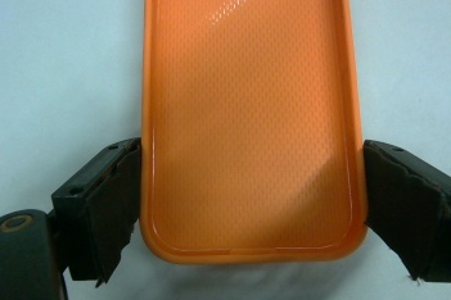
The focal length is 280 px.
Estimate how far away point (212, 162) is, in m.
0.089
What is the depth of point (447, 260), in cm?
6.1
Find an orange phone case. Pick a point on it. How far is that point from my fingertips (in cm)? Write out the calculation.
Where the fingertips would meet: pixel (250, 162), depth ≈ 11.2 cm
Orange phone case: pixel (253, 198), depth ≈ 8.7 cm
Forward = object depth - fingertip depth = 8.7 - 11.2 = -2.5 cm
Right of the fingertips ≈ -0.1 cm
Down from the fingertips ≈ 1.0 cm
Distance = √(forward² + right² + down²) = √((-2.5)² + (-0.1)² + 1.0²) = 2.7 cm
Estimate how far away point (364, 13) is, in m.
0.124
